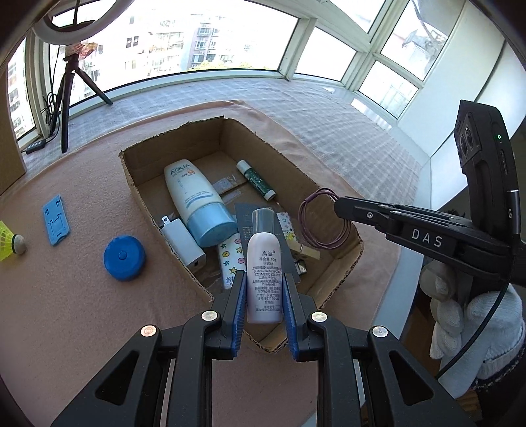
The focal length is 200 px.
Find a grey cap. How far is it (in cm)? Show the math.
Pixel: (263, 220)
Endpoints: (263, 208), (263, 232)
Apparent span = 232 − 208 = 24 px
Real span ≈ 1.6 cm
Depth = focal length × real span / apparent span = 200 × 1.6 / 24 = 13.3 cm
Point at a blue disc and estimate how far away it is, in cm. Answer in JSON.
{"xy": [124, 257], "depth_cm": 17.2}
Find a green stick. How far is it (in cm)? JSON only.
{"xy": [258, 179], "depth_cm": 27.3}
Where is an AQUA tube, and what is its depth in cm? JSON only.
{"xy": [194, 197], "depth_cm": 19.6}
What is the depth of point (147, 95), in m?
0.383
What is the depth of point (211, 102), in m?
0.398
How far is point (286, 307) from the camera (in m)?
0.094
